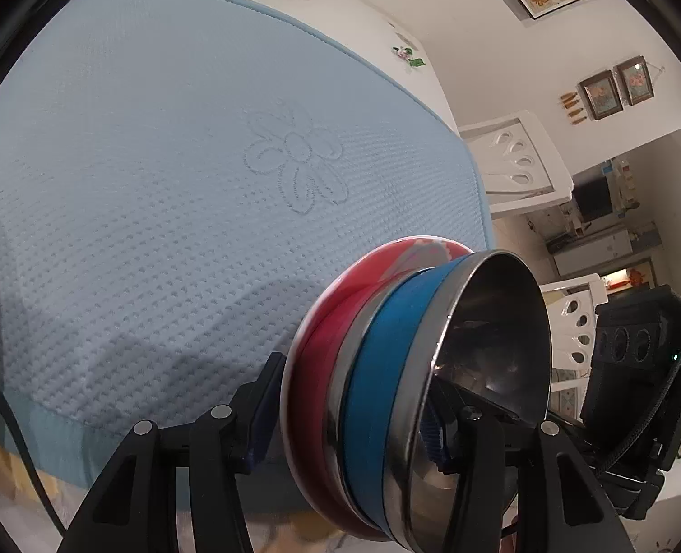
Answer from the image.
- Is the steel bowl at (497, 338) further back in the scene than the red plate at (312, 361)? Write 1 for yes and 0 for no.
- 1
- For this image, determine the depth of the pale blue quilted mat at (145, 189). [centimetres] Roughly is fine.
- 12 cm.
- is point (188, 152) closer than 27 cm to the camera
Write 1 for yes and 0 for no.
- 1
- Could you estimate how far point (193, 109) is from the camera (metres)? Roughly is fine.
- 0.14 m.
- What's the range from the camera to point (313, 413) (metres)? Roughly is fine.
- 0.08 m.
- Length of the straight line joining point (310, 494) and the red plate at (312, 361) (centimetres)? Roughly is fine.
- 5 cm.
